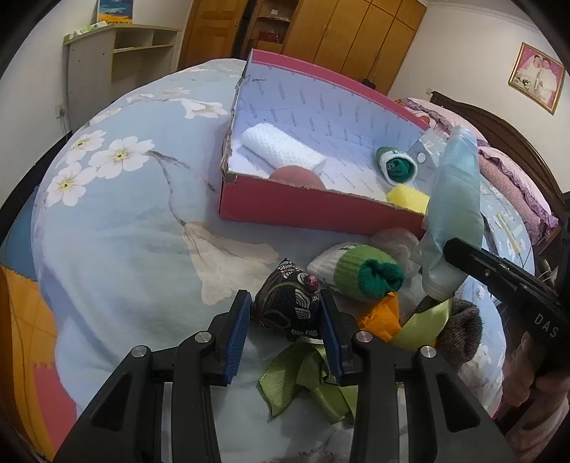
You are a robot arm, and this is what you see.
Along the viewing direction, how far away is the white knit roll at (281, 150), in mm? No need to be exact. Number only.
Answer:
194
I want to know how far the dark patterned pouch at (288, 306) is from the camera. In mm, please. No need to be exact. Number only.
Answer:
106
How much is the distance from the floral bedspread at (124, 221) to pixel (153, 111), in mm? No need to be exact. Number only.
Answer:
172
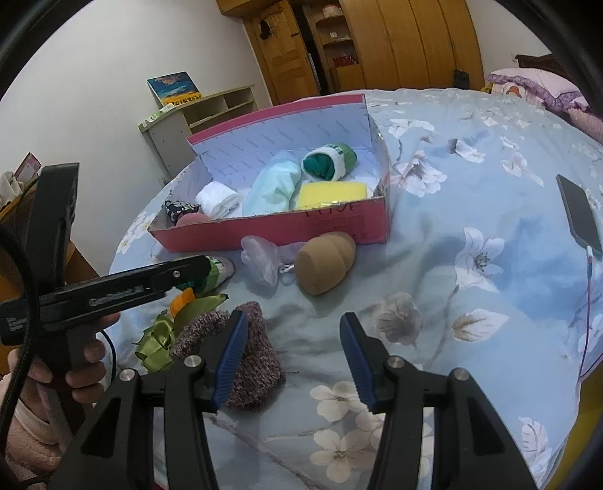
Along the viewing direction, how far away is the brown sponge at (324, 262), in mm? No need to be exact. Number only.
Answer:
166
I want to know how far pixel (263, 217) is from the camera. In mm, please. No need to be exact. Number only.
Answer:
192
How much is the distance from the brown sponge at (324, 262) to the pink box at (264, 230), in mm? No need to be exact. Number only.
Answer:
68
